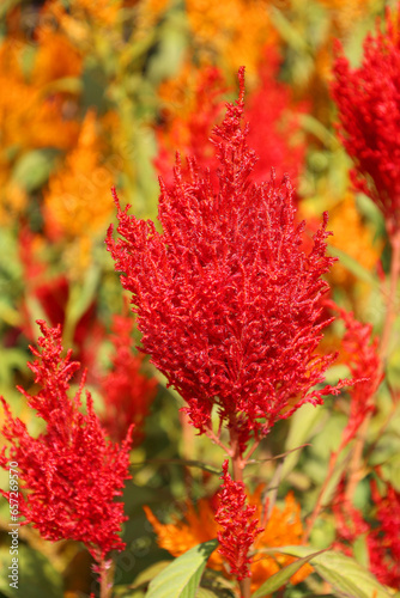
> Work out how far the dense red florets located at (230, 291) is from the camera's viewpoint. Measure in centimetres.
37 cm
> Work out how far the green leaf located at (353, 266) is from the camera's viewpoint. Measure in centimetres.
53 cm
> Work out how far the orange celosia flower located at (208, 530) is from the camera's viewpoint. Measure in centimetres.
48 cm
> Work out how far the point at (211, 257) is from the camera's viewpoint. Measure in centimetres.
37 cm
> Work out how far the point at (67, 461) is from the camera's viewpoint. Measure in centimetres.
39 cm
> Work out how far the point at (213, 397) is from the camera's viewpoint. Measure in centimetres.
39 cm
